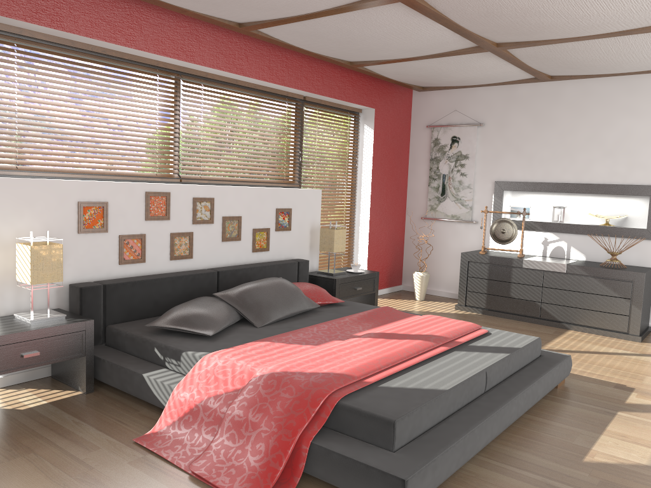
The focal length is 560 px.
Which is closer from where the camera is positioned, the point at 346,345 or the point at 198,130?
the point at 346,345

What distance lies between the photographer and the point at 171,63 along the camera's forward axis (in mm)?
4245

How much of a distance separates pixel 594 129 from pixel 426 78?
1.73m

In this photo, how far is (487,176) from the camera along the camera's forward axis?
6245 millimetres

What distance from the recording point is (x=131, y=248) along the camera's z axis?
3.83 m

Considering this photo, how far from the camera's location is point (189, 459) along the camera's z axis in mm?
2446

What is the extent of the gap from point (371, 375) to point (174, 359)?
3.66 ft

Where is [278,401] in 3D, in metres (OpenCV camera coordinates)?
(-0.21, 0.69, 2.47)

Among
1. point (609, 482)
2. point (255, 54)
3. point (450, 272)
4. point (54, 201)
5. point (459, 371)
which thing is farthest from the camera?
point (450, 272)

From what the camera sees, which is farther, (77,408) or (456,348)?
(456,348)

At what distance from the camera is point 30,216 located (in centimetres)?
329

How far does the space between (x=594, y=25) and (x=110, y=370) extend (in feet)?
12.0

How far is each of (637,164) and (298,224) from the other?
128 inches

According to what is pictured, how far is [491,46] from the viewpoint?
172 inches

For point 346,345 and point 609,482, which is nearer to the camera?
point 609,482

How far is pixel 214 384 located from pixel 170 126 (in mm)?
2326

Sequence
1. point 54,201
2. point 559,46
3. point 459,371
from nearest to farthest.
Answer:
point 459,371, point 54,201, point 559,46

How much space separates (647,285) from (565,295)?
678mm

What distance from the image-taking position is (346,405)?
239cm

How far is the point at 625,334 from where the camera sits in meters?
4.95

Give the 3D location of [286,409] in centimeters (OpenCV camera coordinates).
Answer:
(-17, 71, 241)

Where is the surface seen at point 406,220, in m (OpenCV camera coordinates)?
(0.99, -0.28, 6.90)

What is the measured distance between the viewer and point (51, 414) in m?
2.90
